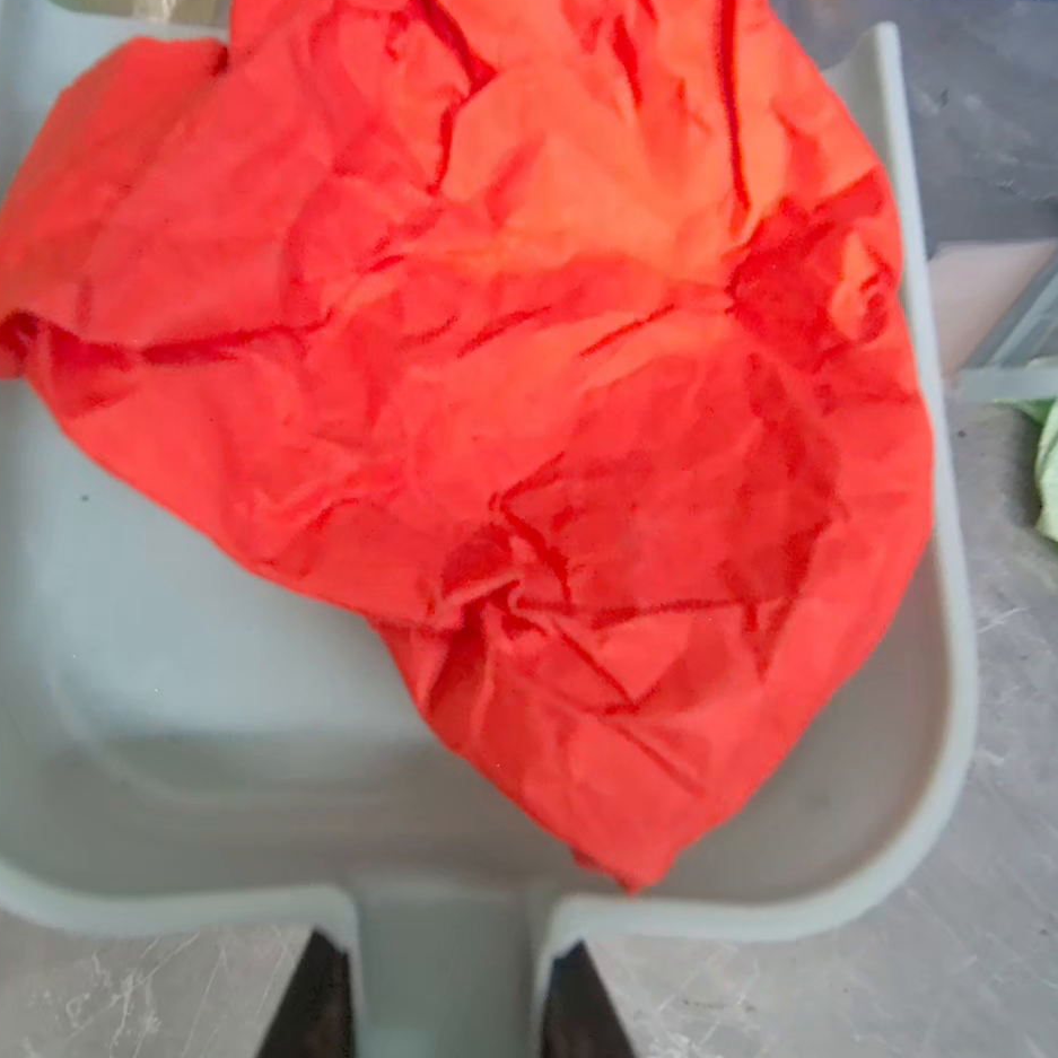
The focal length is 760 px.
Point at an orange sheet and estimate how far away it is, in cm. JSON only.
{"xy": [437, 278], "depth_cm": 9.2}
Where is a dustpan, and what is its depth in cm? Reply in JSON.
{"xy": [98, 631], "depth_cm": 10.4}
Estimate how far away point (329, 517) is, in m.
0.085
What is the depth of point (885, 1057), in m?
0.275
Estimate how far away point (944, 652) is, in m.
0.089
